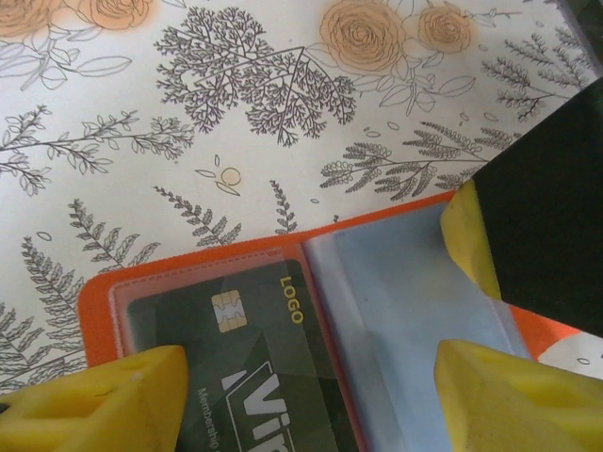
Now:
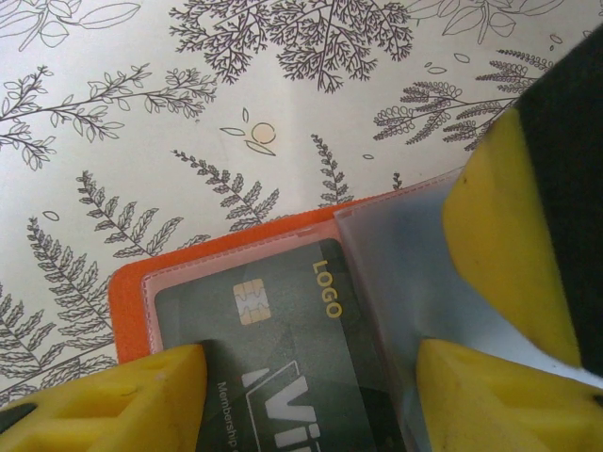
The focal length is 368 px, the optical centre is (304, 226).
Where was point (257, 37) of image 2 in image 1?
[230, 95]
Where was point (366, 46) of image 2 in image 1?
[319, 110]
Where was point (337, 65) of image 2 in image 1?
[294, 124]
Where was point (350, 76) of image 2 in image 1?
[304, 134]
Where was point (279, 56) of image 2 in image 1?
[247, 113]
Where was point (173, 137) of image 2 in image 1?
[155, 175]
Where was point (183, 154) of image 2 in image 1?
[162, 190]
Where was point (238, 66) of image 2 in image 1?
[213, 119]
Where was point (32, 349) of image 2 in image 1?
[22, 350]
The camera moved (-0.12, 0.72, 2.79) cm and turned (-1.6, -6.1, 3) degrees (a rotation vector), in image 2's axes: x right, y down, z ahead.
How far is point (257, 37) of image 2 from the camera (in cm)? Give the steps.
Same point in image 1: (230, 95)
Lens distortion: small
Without the rotation = (230, 95) rotated by (1.6, 6.1, -3) degrees = (263, 89)
Shift in y = 89 - 37 = 52 px
Pixels from centre = 89 - 226 = -137 px
Depth = (focal length * move down - pixels from centre * move ahead) / shift = (368 * 0.72 - (-137) * 2.79) / 52 = (264.96 - (-382.23)) / 52 = 647.19 / 52 = 12.4 cm
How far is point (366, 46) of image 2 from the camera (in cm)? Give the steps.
Same point in image 1: (319, 110)
Lens distortion: small
Without the rotation = (319, 110) rotated by (1.6, 6.1, -3) degrees = (352, 96)
Shift in y = 96 - 46 = 50 px
Pixels from centre = 96 - 226 = -130 px
Depth = (focal length * move down - pixels from centre * move ahead) / shift = (368 * 0.72 - (-130) * 2.79) / 50 = (264.96 - (-362.7)) / 50 = 627.66 / 50 = 12.6 cm
